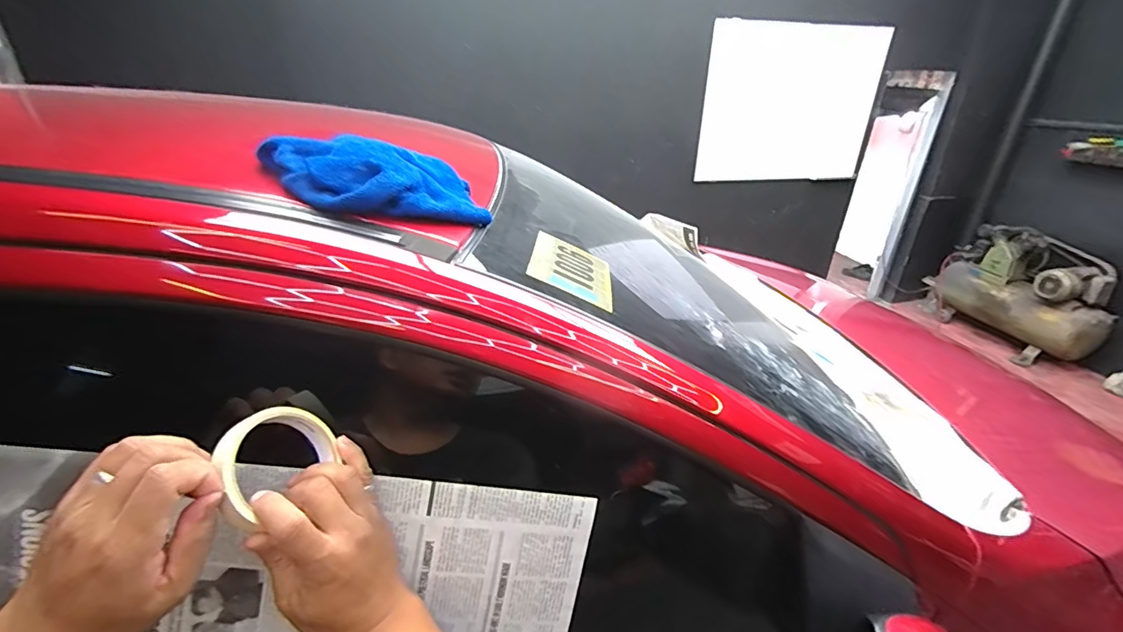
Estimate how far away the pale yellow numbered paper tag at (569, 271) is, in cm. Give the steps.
Edges: (531, 254), (612, 291)
True span ~ 10.3 cm
Span in pixels = sqrt((612 - 531)**2 + (291 - 254)**2) = 89 px
Focal length ~ 470 px
Distance = focal length * true span / span in pixels = 470 * 10.3 / 89 = 54.4 cm
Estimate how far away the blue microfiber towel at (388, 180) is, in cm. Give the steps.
Edges: (260, 164), (468, 184)
True span ~ 22.4 cm
Span in pixels = sqrt((468 - 260)**2 + (184 - 164)**2) = 209 px
Distance = focal length * true span / span in pixels = 470 * 22.4 / 209 = 50.4 cm
